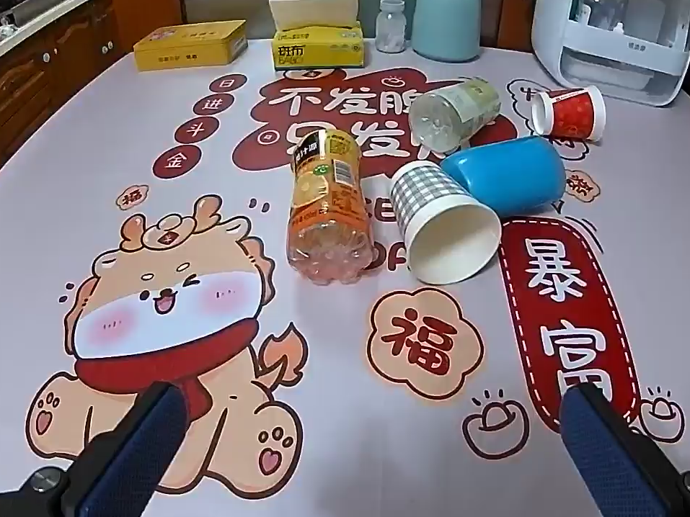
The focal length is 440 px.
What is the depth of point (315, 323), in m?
0.311
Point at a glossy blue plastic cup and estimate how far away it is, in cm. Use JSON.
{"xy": [508, 172], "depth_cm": 35.5}
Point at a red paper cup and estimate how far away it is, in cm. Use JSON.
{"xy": [571, 112], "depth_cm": 45.9}
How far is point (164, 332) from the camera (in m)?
0.299
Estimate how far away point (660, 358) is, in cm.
28.9
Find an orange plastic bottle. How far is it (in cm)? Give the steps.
Position in the image: (324, 204)
Endpoints: (290, 207), (364, 203)
Apparent size = sqrt((364 - 290)^2 + (207 - 203)^2) = 74 px
Physical size ≈ 5.3 cm
Distance from the camera = focal length * physical size / apparent size = 440 * 5.3 / 74 = 31.5 cm
